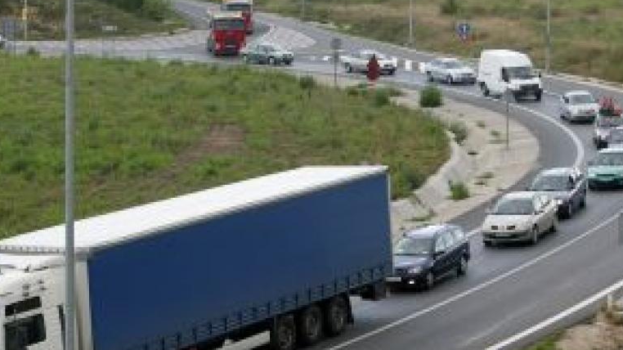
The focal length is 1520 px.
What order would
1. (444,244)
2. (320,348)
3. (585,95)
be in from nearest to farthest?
(320,348) → (444,244) → (585,95)

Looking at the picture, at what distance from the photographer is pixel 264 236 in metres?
30.1

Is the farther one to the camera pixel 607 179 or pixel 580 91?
pixel 580 91

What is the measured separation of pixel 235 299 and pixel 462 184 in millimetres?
24176

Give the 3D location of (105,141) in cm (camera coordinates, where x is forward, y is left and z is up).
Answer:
(5530, 754, 121)

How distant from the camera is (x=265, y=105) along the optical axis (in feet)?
219

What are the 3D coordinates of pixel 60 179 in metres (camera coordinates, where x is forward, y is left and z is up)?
(48.30, 8.04, -0.14)

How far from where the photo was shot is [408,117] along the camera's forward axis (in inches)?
2615

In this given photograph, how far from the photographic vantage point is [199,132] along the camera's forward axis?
5934 cm

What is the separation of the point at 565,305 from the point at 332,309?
6025 millimetres

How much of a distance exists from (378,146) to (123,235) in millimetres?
31824

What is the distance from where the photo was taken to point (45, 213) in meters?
42.7

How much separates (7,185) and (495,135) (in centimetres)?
2503

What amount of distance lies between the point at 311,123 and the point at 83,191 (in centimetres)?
1669

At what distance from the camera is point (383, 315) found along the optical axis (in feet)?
115

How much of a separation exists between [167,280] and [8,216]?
652 inches

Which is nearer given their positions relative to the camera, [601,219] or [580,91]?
[601,219]

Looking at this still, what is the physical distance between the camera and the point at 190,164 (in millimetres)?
52310

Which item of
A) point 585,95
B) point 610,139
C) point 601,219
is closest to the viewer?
point 601,219

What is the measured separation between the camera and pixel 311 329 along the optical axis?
31935 mm

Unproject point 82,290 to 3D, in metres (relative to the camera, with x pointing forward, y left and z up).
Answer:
(25.55, 3.88, -1.96)

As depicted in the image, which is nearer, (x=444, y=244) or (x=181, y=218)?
(x=181, y=218)

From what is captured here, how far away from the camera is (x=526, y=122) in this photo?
227 ft
